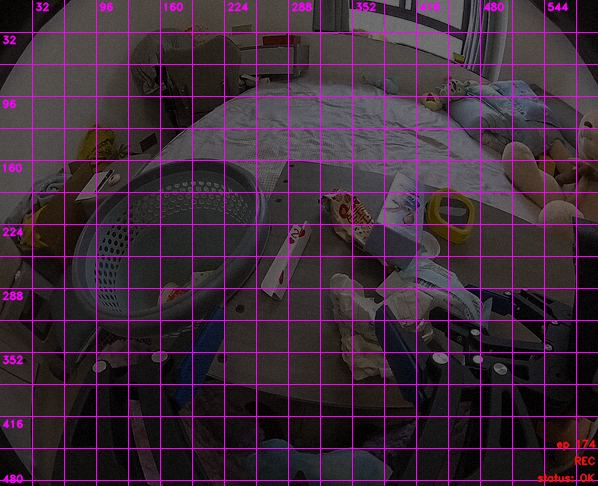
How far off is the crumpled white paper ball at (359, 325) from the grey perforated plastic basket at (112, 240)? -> 35.3cm.
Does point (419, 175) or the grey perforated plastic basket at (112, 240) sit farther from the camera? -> Point (419, 175).
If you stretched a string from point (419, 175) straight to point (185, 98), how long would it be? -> 134.8cm.
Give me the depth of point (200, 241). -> 41.1cm.
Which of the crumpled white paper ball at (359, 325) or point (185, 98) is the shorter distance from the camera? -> The crumpled white paper ball at (359, 325).
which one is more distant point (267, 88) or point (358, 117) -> Point (267, 88).
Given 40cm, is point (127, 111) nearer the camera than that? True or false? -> False.
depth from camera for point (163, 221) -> 34.7cm.
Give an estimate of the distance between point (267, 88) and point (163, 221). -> 109.2cm.
